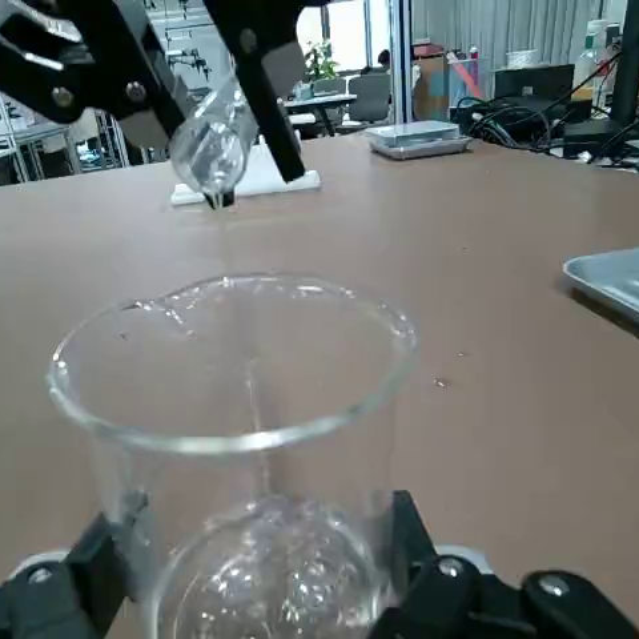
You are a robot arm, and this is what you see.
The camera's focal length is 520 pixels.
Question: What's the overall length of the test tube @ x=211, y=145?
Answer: about 0.039 meters

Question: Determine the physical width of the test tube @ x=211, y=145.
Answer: about 0.026 meters

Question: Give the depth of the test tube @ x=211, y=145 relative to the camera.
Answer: about 0.192 meters

